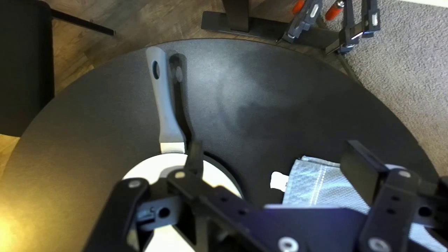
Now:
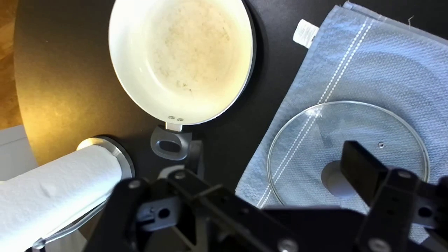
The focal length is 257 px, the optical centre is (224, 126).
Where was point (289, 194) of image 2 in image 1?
out of view
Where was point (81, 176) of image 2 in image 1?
out of view
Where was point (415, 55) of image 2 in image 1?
hidden
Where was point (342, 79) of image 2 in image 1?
hidden
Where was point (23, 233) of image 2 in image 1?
out of view
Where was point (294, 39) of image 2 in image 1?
[272, 187]
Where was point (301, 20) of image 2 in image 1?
[275, 173]
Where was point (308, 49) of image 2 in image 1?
[285, 193]
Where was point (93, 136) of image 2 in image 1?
out of view
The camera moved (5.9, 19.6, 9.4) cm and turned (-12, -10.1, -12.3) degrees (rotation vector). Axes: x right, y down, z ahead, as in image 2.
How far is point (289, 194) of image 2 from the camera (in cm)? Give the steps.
Match in image 1: out of view, so can't triangulate
Estimated depth ≈ 51.8 cm
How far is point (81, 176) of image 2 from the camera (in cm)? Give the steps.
Match in image 1: out of view, so can't triangulate
Estimated depth ≈ 53.2 cm
